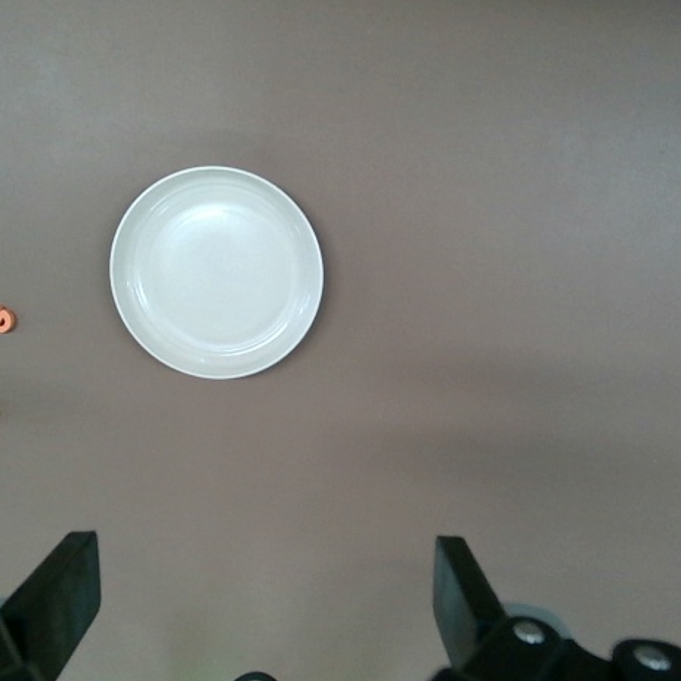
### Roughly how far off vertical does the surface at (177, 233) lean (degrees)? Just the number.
87

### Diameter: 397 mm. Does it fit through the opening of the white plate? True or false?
False.

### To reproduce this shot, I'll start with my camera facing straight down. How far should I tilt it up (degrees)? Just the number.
13

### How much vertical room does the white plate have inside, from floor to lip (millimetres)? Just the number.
11

